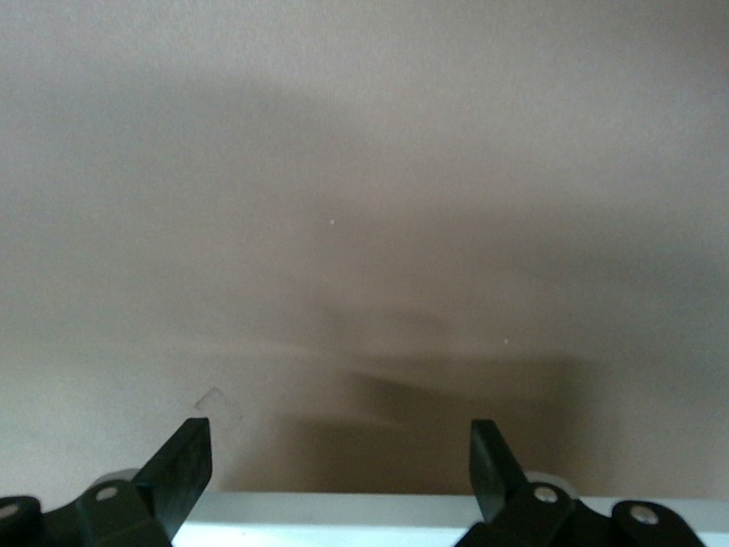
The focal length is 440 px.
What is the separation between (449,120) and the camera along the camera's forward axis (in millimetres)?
172

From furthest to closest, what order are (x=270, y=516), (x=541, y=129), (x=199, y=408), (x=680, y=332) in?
(x=199, y=408) → (x=680, y=332) → (x=541, y=129) → (x=270, y=516)

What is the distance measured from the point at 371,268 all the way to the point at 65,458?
0.221 meters

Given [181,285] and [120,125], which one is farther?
[181,285]

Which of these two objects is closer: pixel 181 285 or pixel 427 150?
pixel 427 150

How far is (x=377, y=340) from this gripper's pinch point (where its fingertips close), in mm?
59

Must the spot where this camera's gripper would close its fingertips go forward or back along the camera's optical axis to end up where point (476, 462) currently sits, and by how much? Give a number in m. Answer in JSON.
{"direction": "back", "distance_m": 0.022}

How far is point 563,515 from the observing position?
9.8cm

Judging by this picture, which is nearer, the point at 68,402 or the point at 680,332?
the point at 680,332

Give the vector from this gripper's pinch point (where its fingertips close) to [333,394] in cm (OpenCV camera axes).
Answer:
(-0.7, -0.3, 6.1)

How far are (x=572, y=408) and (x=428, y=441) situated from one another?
7.4 centimetres

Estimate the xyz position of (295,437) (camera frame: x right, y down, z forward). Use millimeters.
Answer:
(-39, 86, 238)

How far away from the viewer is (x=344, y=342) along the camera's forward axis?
0.699 feet

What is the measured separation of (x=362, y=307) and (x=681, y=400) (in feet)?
0.521

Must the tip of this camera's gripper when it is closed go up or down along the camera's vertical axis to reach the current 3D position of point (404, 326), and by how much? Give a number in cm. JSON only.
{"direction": "up", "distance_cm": 4.0}

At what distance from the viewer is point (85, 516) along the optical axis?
0.096 m

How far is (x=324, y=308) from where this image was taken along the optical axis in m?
0.207

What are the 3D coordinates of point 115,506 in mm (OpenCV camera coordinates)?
(-57, 52, 99)

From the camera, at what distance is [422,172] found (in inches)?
7.10

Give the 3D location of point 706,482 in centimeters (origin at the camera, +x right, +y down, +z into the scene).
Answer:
(17.4, 10.5, 22.6)

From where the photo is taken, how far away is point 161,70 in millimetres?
175

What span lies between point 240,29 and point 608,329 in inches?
7.85

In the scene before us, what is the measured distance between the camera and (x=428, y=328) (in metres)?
0.206

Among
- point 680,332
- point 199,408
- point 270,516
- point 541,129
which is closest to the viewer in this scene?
point 270,516

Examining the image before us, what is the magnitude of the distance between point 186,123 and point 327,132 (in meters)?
0.059

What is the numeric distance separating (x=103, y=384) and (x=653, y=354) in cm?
27.7

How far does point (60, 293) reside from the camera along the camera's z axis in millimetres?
217
